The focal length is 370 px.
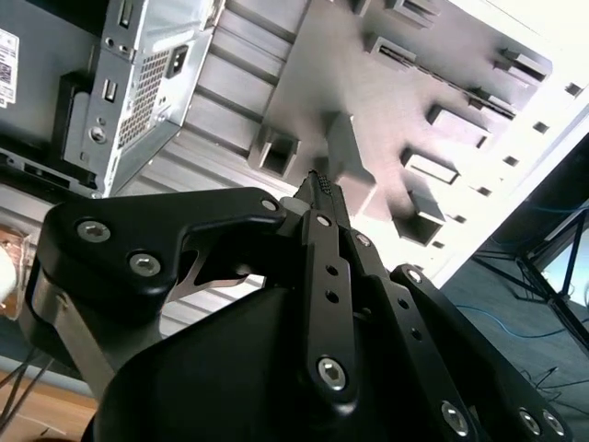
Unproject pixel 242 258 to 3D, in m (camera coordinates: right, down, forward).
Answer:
(-0.016, 0.012, 0.113)

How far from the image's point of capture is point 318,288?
0.283ft

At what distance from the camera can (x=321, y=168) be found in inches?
14.76

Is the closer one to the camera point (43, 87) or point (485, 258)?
point (43, 87)

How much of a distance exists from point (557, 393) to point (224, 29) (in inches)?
95.81

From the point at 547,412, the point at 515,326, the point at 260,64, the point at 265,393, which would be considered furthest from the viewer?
the point at 515,326

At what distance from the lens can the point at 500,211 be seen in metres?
0.40

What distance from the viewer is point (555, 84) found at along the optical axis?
32.9cm

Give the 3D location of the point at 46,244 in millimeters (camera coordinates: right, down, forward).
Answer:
(-50, 5, 73)

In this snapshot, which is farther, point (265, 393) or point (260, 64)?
point (260, 64)

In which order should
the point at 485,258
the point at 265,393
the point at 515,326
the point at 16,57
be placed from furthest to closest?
the point at 515,326, the point at 485,258, the point at 16,57, the point at 265,393

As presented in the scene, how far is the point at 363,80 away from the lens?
32.8 cm

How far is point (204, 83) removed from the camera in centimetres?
34.3

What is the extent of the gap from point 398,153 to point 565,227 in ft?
3.70

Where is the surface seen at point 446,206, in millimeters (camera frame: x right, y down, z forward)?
(166, -12, 394)

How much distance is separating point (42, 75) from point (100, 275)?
178 millimetres

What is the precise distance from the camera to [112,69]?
176mm

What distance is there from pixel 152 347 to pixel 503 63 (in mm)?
352

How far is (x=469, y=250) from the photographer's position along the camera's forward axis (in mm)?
430

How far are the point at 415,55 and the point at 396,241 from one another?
0.21 metres

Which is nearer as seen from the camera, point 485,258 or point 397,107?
point 397,107

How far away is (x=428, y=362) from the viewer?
7.8 cm

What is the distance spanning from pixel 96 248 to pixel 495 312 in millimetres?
1850
